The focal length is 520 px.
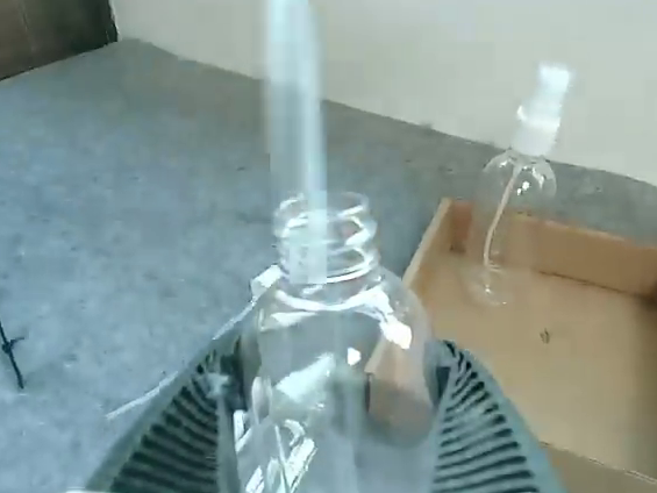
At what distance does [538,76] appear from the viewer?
0.245 metres

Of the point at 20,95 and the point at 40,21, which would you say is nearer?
the point at 20,95

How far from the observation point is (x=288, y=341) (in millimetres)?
99

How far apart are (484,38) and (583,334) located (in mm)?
264

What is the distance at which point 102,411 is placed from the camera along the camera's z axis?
0.283m

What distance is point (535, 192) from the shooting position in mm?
275

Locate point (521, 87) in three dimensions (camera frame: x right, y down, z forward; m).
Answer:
(0.165, -0.136, 0.441)

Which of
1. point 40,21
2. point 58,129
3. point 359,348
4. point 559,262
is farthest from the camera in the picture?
point 40,21

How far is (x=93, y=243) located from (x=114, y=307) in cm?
7.3

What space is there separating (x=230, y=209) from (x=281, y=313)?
0.328 meters

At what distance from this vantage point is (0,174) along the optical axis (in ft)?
1.530

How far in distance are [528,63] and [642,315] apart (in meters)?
0.227

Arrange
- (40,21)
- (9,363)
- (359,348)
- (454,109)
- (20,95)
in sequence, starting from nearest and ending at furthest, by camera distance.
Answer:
(359,348), (9,363), (454,109), (20,95), (40,21)

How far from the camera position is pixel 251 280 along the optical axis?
1.161 feet

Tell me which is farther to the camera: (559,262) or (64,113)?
(64,113)

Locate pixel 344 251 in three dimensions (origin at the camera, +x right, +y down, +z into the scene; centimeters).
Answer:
(0.3, 0.1, 9.1)

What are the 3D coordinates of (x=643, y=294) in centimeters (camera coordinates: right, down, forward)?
(19.9, 3.1, 32.2)

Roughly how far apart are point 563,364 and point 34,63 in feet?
2.254

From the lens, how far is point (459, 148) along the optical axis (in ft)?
1.577

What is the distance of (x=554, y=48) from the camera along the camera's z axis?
1.341ft

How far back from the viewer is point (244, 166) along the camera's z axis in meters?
0.465

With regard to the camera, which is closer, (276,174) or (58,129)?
(276,174)

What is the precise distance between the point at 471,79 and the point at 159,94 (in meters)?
0.333
